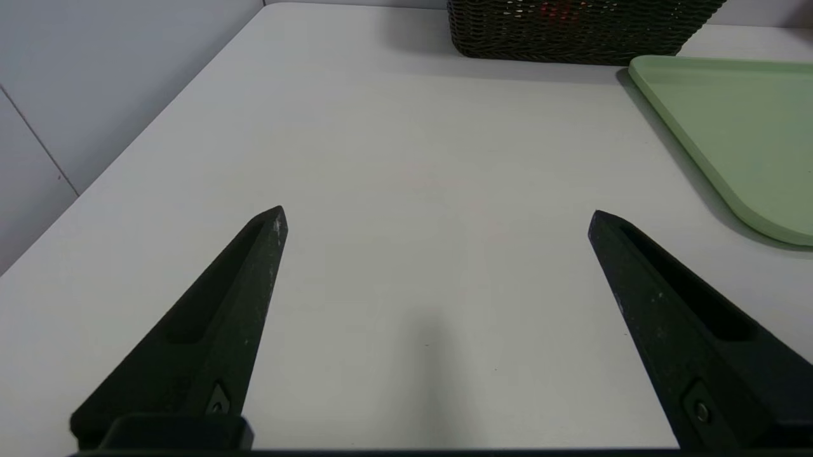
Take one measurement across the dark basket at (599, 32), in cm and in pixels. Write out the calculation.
Real span ≈ 23.6 cm
Edges: (451, 32), (693, 32)
Apparent span = 693 - 451 = 242 px
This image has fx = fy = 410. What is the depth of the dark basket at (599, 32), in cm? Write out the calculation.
Depth = focal length * real span / apparent span = 410 * 23.6 / 242 = 40.0 cm
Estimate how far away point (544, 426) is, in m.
0.167
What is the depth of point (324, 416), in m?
0.167
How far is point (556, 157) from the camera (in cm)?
30.5
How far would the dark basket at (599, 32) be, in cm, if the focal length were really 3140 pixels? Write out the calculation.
Depth = focal length * real span / apparent span = 3140 * 23.6 / 242 = 306.2 cm
